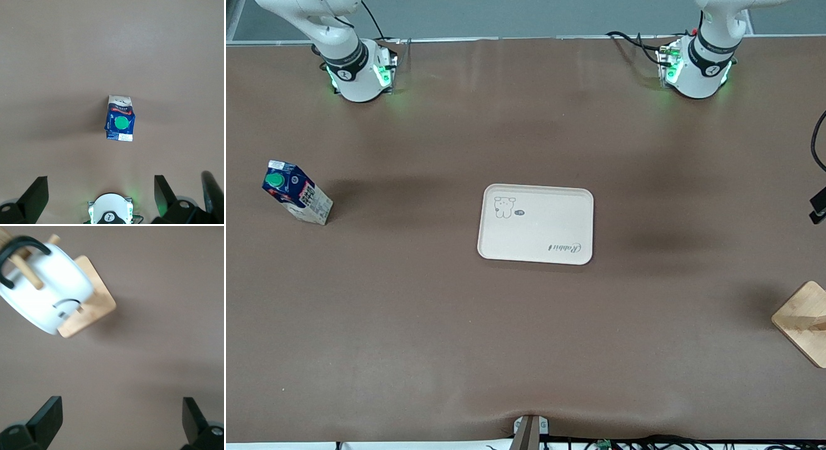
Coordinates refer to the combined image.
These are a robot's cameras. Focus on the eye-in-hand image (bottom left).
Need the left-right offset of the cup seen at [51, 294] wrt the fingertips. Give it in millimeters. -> Left 89 millimetres
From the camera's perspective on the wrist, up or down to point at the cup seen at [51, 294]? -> Up
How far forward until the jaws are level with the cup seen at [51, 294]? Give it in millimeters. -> Approximately 87 millimetres
